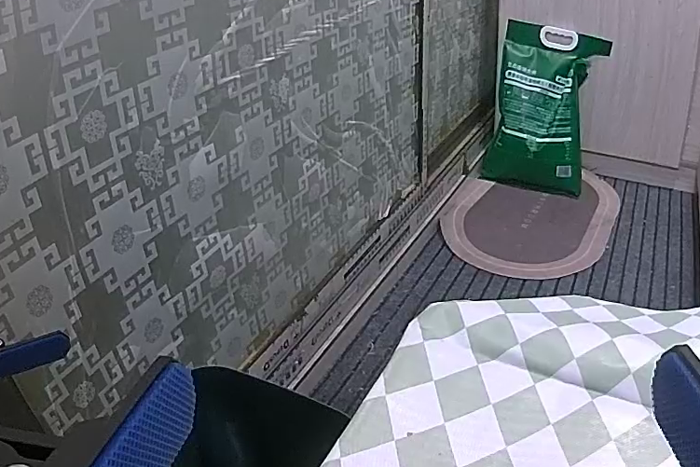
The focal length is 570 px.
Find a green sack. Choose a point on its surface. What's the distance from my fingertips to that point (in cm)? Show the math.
Where the fingertips would meet: pixel (425, 347), depth: about 12.9 cm
Green sack: pixel (543, 63), depth: about 140.0 cm
Ahead = object depth - fingertip depth = 140.0 - 12.9 = 127.1 cm
Right of the fingertips: about 31.1 cm
Down from the fingertips: about -35.4 cm
Total distance = sqrt(ahead^2 + right^2 + down^2) = sqrt(127.1^2 + 31.1^2 + (-35.4)^2) = 135.6 cm
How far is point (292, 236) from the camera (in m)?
0.793
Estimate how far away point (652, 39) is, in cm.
131.5
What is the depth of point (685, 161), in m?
1.426
